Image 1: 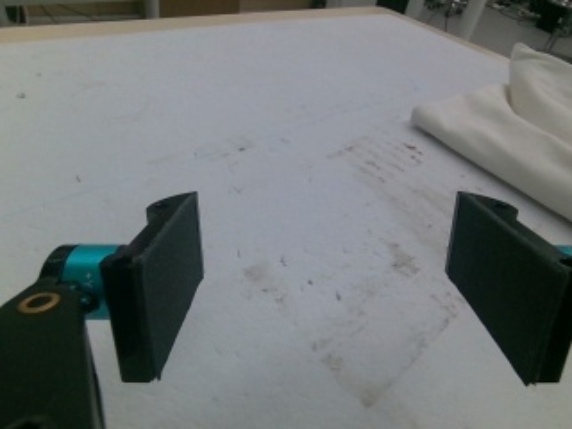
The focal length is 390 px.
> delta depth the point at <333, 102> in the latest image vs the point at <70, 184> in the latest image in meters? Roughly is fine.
0.12 m
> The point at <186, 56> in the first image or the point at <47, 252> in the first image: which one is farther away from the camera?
the point at <186, 56> in the first image
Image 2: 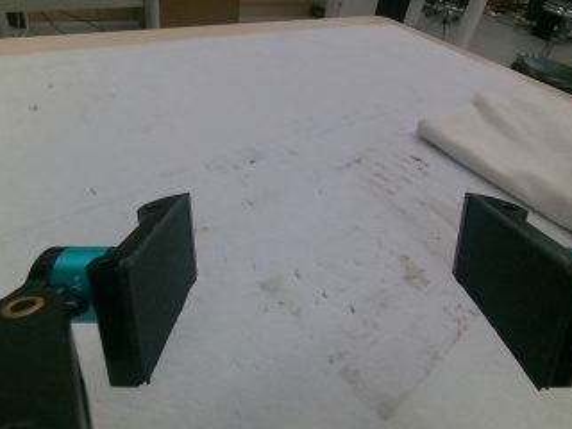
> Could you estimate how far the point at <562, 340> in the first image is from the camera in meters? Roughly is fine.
0.07 m
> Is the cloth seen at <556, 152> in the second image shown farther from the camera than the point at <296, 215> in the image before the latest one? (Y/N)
Y
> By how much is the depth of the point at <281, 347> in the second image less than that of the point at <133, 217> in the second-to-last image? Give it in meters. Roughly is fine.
0.03 m
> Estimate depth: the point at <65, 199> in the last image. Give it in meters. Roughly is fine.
0.20 m
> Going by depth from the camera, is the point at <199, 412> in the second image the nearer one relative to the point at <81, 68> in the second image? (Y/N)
Y
